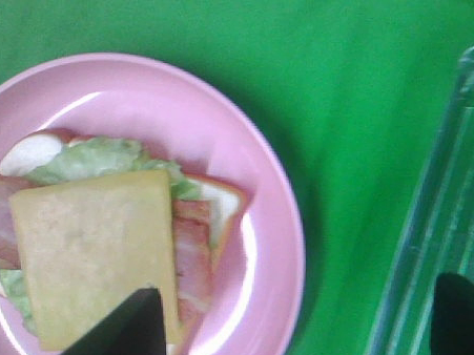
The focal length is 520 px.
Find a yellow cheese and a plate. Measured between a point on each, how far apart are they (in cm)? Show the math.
Yellow cheese: pixel (94, 235), depth ≈ 27.5 cm
Plate: pixel (96, 94), depth ≈ 29.1 cm
Difference across the image ≈ 7.7 cm
Depth difference = 29.1 − 27.5 = 1.6 cm
Straight-line distance = √(difference across the image² + depth difference²) = √(7.7² + 1.6²) = 7.9 cm
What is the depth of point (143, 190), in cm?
27.0
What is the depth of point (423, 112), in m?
0.283
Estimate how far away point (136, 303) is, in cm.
10.6
